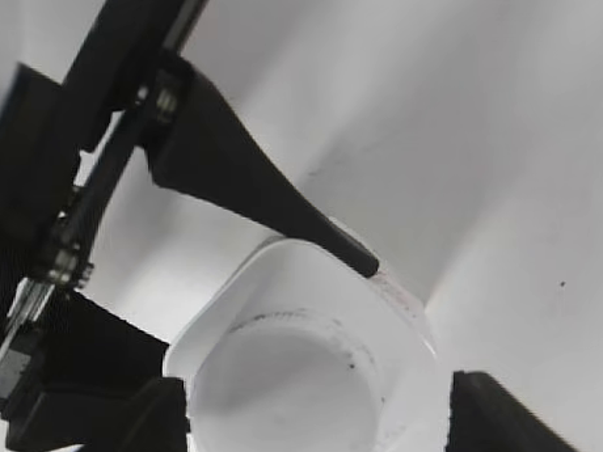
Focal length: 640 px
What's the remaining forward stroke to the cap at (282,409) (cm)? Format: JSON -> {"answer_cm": 0.9}
